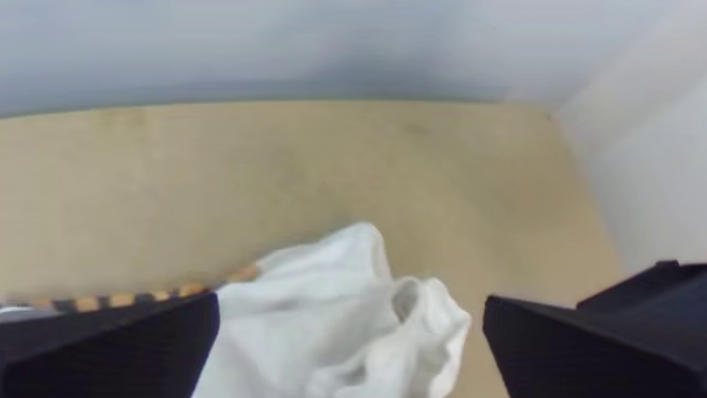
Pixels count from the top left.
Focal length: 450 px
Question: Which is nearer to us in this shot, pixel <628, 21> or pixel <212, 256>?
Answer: Pixel <212, 256>.

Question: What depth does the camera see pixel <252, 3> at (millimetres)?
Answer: 353 mm, roughly.

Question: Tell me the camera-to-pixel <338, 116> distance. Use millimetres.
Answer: The depth is 456 mm.

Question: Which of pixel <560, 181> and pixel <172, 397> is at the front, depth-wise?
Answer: Pixel <172, 397>, I think.

